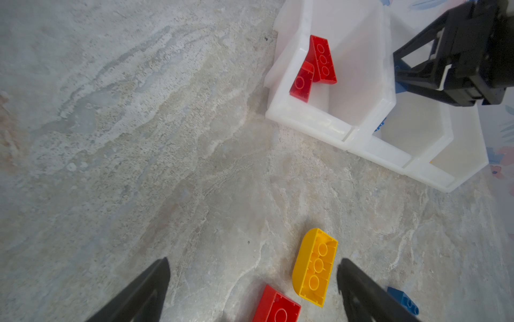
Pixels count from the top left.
how much further does the gripper need to advance to be level with the yellow lego @ [316, 254]
Round it.
Answer: about 7 centimetres
Need to know: does aligning with the yellow lego @ [316, 254] require a leftward move of the jaws? Write 1 for yes and 0 for no.
Answer: 0
